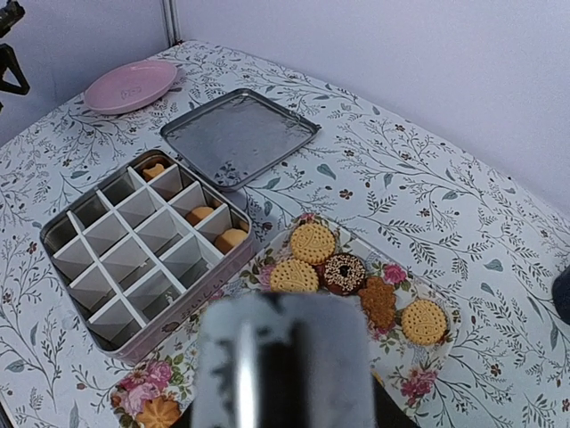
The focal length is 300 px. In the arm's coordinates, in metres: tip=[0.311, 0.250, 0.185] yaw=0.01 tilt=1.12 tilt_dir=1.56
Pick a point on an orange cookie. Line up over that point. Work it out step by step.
Orange cookie: at (312, 240)
Where the gripper would land: (281, 400)
Gap right in the image ≈ 0.033 m
Gap up in the image ≈ 0.159 m
Image right, in the arm's axes = (cos(yaw), sin(yaw)) = (cos(0.01), sin(0.01)) = (1.000, 0.010)
Image up, in the arm's axes = (-sin(yaw), cos(yaw)) = (-0.010, 1.000)
Move = gap right × image right + gap up × image up = 0.033 × (1.000, 0.010) + 0.159 × (-0.010, 1.000) = (0.031, 0.159) m
Goal = tip + move = (0.311, 0.250) + (0.031, 0.159) = (0.342, 0.409) m
Length of the move = √(0.031² + 0.159²) = 0.162 m
Lined up before the move (within 0.02 m)? 0.162 ≥ 0.02, so no
